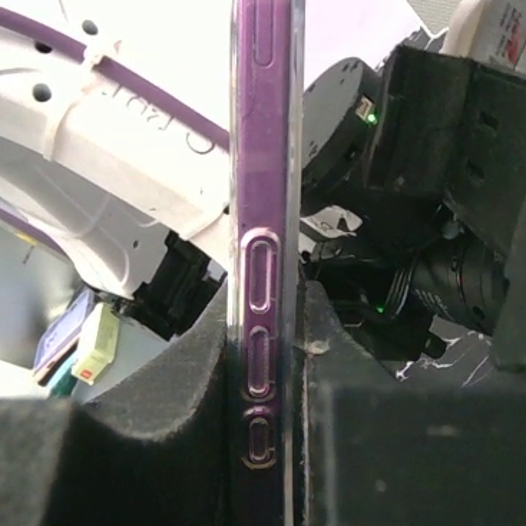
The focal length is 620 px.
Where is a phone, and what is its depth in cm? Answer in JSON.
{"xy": [268, 12], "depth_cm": 8.8}
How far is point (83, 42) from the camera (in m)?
0.246
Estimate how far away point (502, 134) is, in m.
0.106
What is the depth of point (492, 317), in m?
0.210
